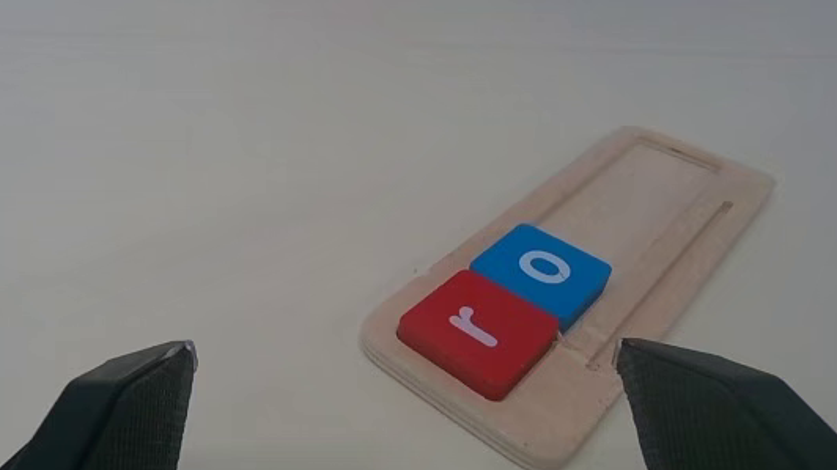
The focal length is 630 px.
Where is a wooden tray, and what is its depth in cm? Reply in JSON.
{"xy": [652, 203], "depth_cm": 22.5}
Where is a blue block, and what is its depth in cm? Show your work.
Position in the image: (537, 266)
Edge pixels: (500, 240), (592, 302)
Size in the image = √((592 - 500)² + (302 - 240)²) = 111 px
True size ≈ 3.2 cm
Depth = focal length × true size / size in the image = 630 × 3.2 / 111 = 18.2 cm
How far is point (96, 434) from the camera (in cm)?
6.8
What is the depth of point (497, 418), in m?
0.15
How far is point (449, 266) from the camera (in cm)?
18.9
